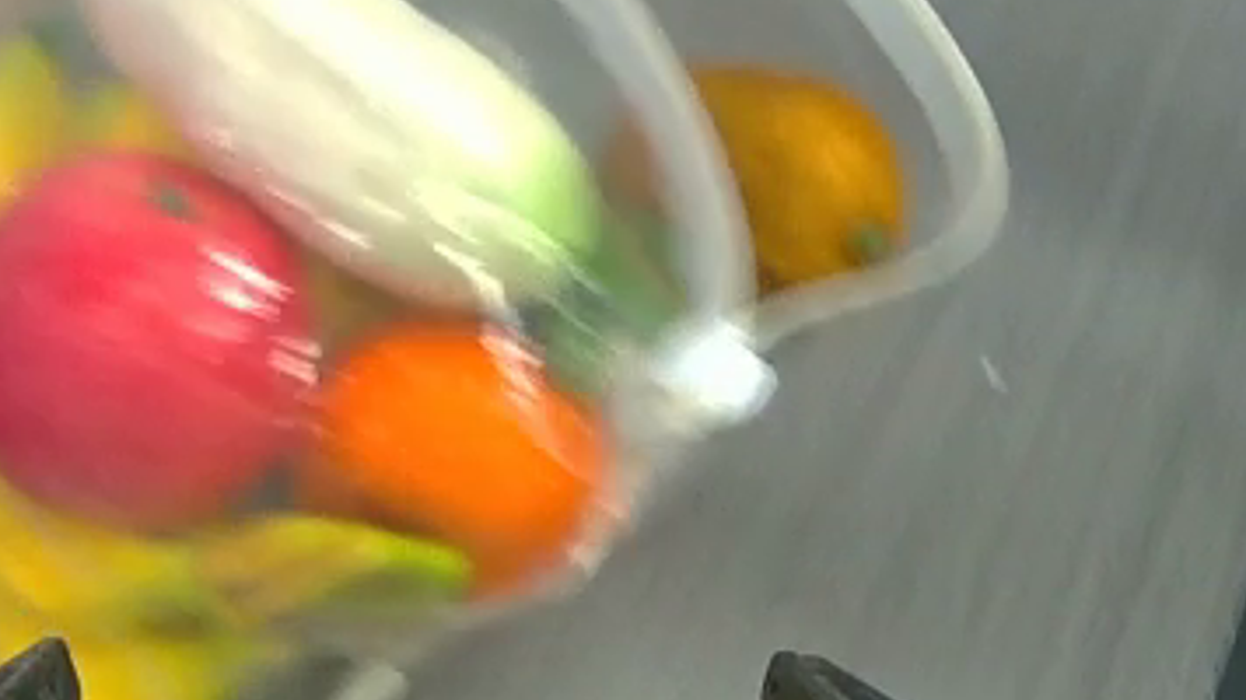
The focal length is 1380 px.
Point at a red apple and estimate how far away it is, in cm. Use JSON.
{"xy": [131, 337], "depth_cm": 26.3}
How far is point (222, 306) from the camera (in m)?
0.27
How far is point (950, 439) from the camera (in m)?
0.43
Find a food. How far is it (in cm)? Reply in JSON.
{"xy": [411, 162], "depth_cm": 26.2}
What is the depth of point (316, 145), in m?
0.26
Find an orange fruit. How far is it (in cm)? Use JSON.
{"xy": [449, 442], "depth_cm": 26.8}
